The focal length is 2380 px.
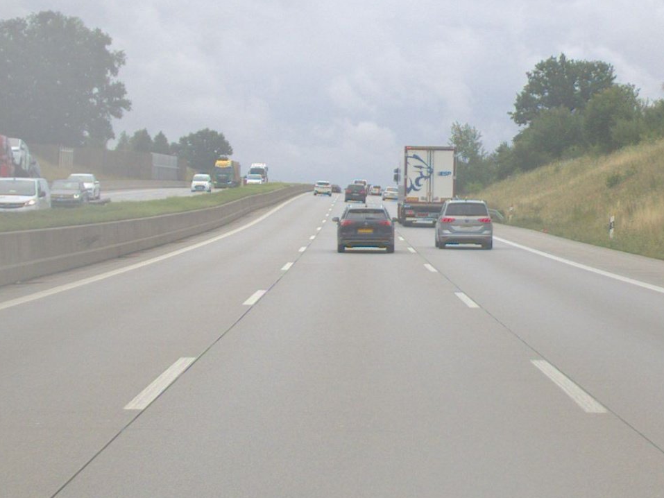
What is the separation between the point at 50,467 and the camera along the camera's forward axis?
45.9 feet

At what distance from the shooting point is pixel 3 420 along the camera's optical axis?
54.9 feet

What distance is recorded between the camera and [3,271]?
41910mm

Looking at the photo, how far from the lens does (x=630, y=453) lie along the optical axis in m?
15.0

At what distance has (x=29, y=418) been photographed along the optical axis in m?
17.0

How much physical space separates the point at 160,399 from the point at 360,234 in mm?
50781

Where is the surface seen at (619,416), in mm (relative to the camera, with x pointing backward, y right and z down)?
(-17657, 2138, 1238)

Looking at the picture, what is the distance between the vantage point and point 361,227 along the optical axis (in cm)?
6954

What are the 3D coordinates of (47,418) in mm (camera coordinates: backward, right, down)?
(-17036, -2032, 1205)

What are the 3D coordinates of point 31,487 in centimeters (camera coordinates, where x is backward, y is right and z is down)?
(-1294, -163, 128)

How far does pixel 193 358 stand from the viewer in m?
23.7

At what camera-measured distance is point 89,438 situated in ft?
51.2

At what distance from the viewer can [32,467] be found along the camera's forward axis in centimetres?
1397
